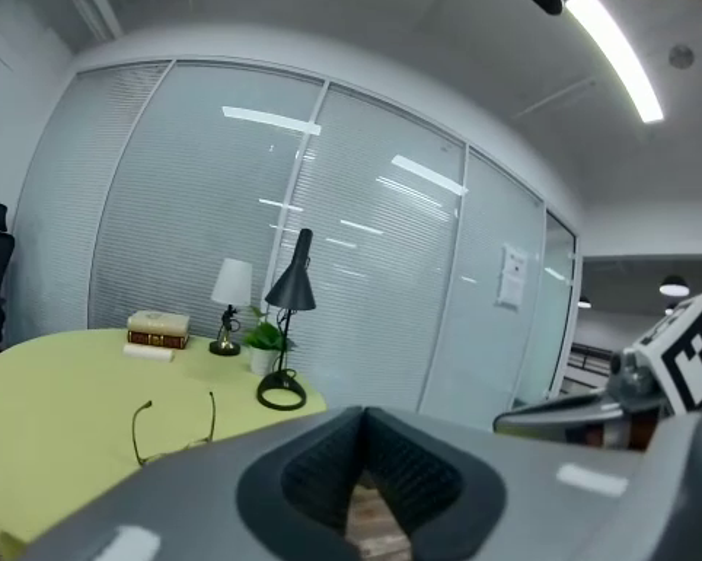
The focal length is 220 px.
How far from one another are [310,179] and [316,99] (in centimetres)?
57.8

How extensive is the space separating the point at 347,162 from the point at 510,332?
1.85 m

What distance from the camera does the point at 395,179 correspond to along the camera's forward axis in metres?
1.31

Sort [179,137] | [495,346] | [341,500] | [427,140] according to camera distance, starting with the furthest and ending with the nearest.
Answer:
[495,346] > [427,140] > [179,137] > [341,500]

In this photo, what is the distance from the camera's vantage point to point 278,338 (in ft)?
2.31

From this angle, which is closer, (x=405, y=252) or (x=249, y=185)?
(x=249, y=185)

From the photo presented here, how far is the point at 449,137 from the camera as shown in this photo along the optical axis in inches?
56.33

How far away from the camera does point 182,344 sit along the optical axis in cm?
70.7

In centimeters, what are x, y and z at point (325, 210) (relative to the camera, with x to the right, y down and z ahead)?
(-14.2, -39.0, 119.6)

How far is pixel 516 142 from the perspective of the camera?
5.466 ft

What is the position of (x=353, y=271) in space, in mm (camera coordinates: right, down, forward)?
(12, -50, 1234)

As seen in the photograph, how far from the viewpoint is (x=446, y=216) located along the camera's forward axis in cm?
140.5

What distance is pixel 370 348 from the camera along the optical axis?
1.26m

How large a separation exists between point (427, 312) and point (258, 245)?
3.570ft

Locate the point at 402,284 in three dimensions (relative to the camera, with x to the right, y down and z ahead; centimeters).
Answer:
(31.6, 2.5, 131.5)

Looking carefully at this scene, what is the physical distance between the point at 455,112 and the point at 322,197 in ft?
4.50

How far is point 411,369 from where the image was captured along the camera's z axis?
1336mm

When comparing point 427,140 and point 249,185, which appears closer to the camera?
point 249,185

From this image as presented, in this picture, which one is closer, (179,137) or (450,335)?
(179,137)

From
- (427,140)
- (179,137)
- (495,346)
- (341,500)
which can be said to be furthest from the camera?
(495,346)

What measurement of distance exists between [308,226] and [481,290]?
1301mm

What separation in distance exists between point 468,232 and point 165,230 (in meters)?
1.89

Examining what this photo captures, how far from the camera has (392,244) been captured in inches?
51.12
